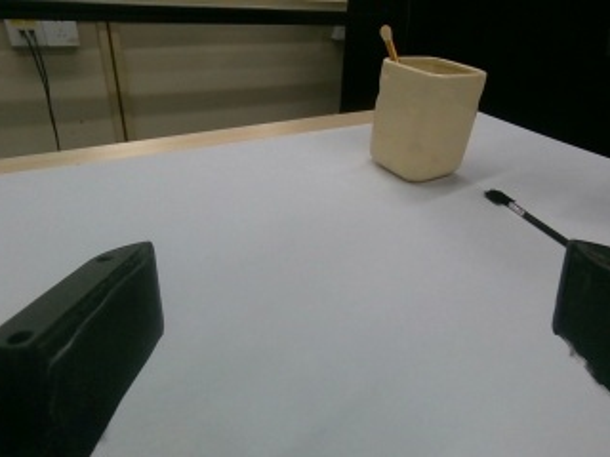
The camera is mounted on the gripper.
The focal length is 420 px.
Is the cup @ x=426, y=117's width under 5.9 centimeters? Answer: no
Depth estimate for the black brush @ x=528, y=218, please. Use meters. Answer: 0.387 meters
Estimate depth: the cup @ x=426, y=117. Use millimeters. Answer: 389 millimeters
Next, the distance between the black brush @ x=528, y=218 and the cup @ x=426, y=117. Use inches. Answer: 5.3 inches
